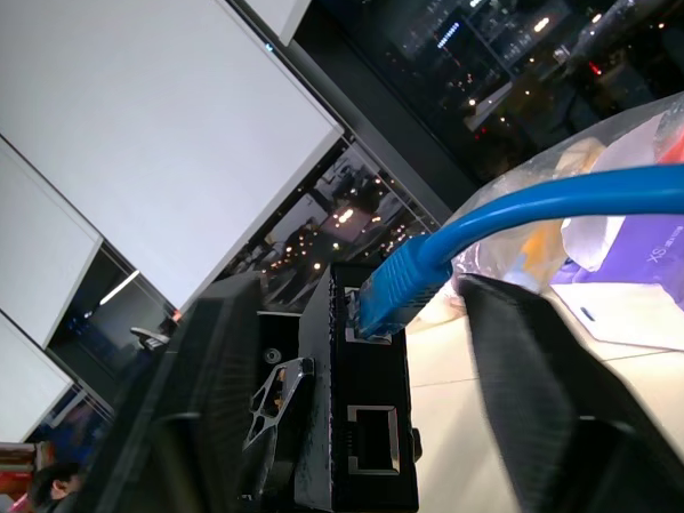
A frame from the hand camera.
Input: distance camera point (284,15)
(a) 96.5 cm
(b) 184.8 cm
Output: a
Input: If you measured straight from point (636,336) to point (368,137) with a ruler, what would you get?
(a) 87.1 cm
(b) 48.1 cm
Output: a
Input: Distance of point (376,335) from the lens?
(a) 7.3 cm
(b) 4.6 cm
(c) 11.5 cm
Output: c
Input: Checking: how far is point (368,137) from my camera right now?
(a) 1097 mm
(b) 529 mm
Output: a
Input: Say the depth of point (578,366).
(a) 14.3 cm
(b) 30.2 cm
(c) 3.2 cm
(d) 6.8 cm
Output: d
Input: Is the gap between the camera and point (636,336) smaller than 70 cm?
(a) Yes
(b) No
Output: a
